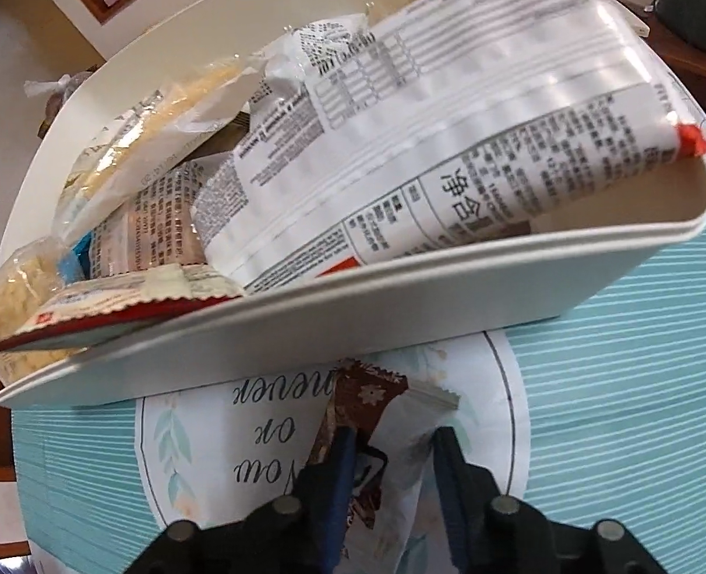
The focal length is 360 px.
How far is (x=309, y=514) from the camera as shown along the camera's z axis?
7.0 centimetres

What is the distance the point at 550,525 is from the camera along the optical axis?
56mm

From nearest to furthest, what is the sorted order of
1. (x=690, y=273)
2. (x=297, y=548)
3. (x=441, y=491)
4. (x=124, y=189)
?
(x=297, y=548) < (x=441, y=491) < (x=690, y=273) < (x=124, y=189)

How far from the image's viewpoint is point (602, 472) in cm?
9.6

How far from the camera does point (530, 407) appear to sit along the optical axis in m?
0.113

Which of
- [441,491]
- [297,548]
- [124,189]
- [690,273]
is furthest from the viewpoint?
[124,189]

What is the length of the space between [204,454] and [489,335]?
0.135 meters

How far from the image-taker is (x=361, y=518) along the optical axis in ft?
0.365

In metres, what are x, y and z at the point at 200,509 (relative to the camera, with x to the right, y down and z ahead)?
(-0.076, 0.099, 0.133)

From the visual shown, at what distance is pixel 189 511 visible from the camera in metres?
0.134

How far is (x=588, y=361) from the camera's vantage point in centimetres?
11.2

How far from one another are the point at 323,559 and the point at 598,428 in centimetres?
11.0

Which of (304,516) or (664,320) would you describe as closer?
(304,516)

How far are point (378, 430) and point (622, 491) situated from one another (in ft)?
0.330

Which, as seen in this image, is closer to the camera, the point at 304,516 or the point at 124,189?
the point at 304,516

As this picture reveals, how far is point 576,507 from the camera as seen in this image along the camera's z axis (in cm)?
9.4

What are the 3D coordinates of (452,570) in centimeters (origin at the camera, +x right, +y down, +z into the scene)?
(3.5, 10.5, 9.8)

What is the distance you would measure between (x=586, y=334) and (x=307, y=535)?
12.0 cm

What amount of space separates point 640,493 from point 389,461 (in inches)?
4.07

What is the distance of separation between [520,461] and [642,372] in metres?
0.063

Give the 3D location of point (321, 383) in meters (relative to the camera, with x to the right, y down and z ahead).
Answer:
(-0.013, 0.038, 0.137)

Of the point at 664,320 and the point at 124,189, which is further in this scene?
the point at 124,189

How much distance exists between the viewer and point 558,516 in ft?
0.310
